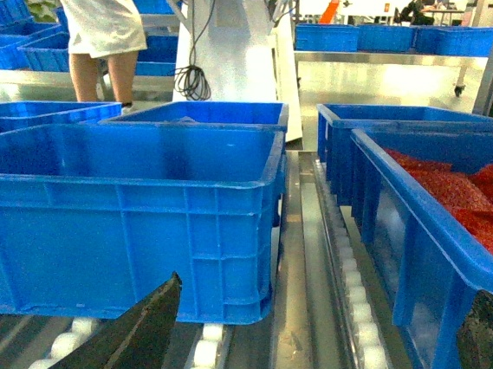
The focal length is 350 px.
> please estimate depth for the dark blue crate @ <110, 207>
(Unit: centimetres)
Approximately 32.8 cm
> How far left or right should I steer the arm to line up with the dark blue crate @ <110, 207>? (Unit: centimetres)
Left: 17.6 cm
